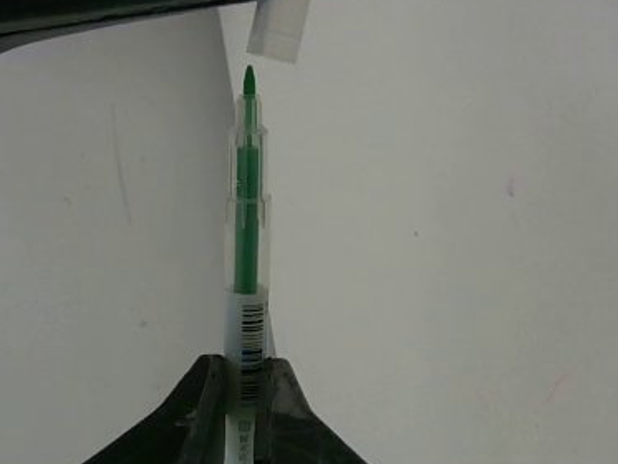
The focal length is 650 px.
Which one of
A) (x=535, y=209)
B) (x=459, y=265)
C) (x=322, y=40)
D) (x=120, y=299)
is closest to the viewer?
(x=535, y=209)

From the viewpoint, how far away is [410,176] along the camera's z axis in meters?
0.405

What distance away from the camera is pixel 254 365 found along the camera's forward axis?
0.450 feet

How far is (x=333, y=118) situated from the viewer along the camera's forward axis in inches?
20.30

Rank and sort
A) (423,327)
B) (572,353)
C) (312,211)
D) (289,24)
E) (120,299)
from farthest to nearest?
(120,299), (312,211), (423,327), (572,353), (289,24)

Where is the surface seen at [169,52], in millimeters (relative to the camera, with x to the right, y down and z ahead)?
(-189, -241, 894)

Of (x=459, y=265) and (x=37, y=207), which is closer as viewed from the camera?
(x=459, y=265)

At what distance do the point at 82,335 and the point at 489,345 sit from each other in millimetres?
516

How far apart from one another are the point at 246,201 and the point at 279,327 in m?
0.561

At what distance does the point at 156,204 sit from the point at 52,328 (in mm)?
198

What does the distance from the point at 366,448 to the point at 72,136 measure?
548 millimetres

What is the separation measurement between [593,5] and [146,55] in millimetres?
715

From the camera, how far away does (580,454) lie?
0.269 m

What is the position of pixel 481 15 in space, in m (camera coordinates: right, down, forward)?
(0.083, -0.104, 0.332)

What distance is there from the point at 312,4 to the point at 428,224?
0.832 feet

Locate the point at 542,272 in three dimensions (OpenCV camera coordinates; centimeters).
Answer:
(10.3, 1.9, 29.2)

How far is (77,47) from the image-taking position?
857 mm

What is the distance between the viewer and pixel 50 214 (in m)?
0.755

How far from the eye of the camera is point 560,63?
0.281 metres

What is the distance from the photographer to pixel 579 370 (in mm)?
270

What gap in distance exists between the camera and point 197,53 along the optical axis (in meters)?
0.906

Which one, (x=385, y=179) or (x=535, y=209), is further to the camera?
(x=385, y=179)

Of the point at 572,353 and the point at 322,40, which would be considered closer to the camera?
the point at 572,353
